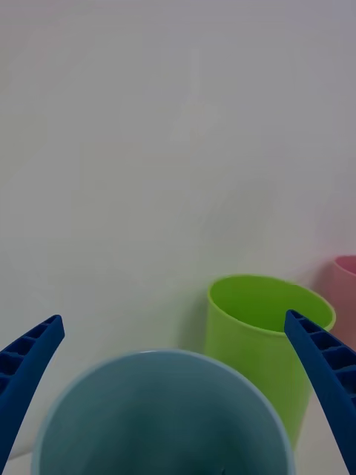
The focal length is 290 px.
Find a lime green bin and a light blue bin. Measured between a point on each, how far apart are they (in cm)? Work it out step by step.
Lime green bin: at (246, 325), depth ~ 33.0 cm
Light blue bin: at (170, 411), depth ~ 27.9 cm
Gap in the image plane ~ 10.9 cm
Depth gap = 33.0 - 27.9 = 5.1 cm
Total distance = sqrt(gap in the image plane**2 + depth gap**2) = sqrt(10.9**2 + 5.1**2) = 12.0 cm
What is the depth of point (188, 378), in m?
0.271
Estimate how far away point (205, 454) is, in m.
0.272
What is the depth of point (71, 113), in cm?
31.1
